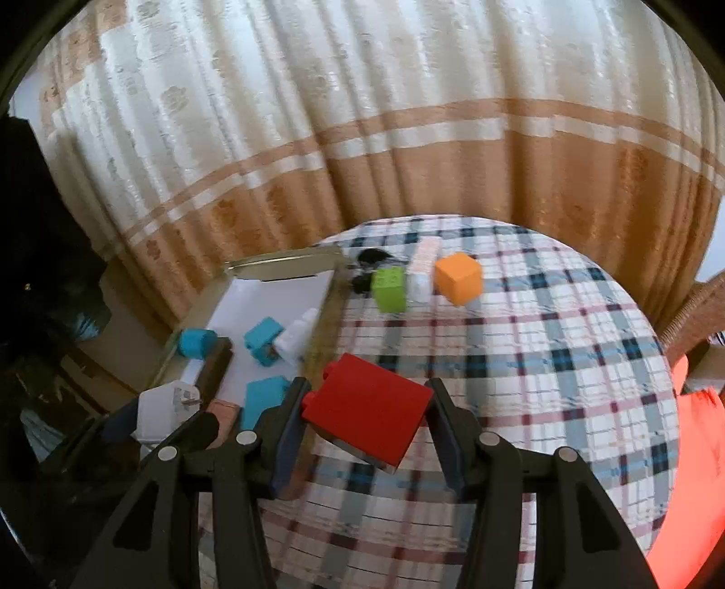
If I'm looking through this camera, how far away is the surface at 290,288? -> 37.4 centimeters
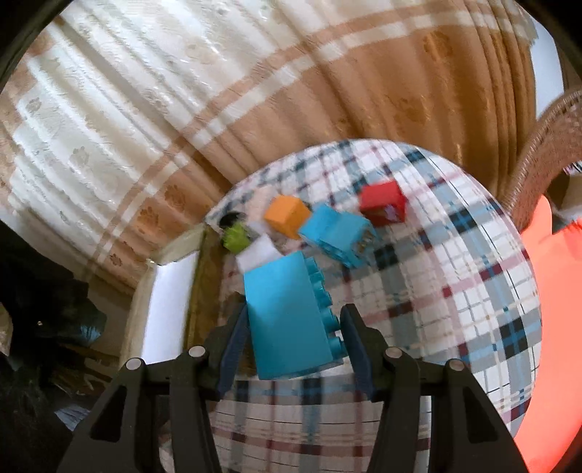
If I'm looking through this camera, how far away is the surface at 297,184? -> 33.7 centimeters
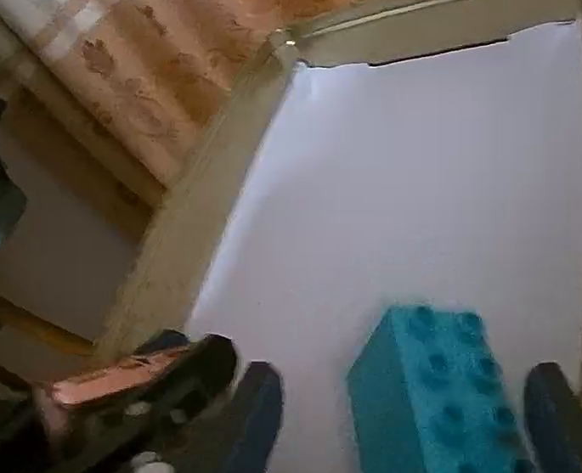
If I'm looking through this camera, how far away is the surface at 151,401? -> 14.6 centimeters
